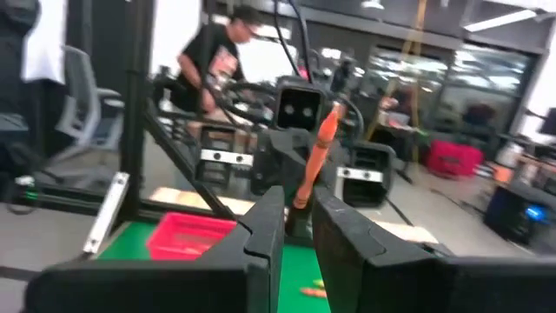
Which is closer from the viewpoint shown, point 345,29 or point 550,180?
point 550,180

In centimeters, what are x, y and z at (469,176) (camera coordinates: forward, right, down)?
(480.1, 332.9, 39.5)

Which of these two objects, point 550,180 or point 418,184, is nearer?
point 550,180

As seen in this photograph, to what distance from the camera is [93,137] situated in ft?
7.479

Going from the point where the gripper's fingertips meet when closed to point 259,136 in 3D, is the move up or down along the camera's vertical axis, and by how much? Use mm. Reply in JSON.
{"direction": "up", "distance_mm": 33}

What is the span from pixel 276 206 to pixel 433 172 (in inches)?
216.31

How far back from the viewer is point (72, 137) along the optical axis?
222.0 centimetres

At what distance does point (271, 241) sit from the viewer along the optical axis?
6.5 cm

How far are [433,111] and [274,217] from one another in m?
5.269

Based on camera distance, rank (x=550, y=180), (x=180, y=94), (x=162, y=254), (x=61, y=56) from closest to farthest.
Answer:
(x=162, y=254) < (x=180, y=94) < (x=61, y=56) < (x=550, y=180)

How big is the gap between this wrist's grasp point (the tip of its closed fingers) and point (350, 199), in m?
0.181

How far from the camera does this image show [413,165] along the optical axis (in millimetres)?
4850

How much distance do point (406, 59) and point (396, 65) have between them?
16.8 cm

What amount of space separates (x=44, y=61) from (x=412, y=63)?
4660mm

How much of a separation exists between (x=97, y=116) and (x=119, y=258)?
7.079 feet

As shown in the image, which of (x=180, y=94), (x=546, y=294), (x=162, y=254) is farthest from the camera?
(x=180, y=94)

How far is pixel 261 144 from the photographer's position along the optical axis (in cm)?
24.8

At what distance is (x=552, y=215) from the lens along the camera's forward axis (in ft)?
9.102

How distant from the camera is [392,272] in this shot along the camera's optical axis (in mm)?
53

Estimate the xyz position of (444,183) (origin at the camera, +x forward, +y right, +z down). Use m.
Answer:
(4.447, 2.677, 0.461)

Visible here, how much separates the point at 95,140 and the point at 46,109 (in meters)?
0.587

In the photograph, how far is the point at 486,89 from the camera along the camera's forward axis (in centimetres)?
446.9

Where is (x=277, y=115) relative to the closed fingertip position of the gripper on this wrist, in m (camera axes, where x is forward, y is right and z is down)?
(0.168, -0.008, -0.056)

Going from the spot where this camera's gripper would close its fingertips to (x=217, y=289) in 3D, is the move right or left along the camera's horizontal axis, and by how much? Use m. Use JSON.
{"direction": "left", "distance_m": 0.018}

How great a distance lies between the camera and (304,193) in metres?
0.198

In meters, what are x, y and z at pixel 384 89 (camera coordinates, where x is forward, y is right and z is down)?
(4.572, 1.768, -1.035)
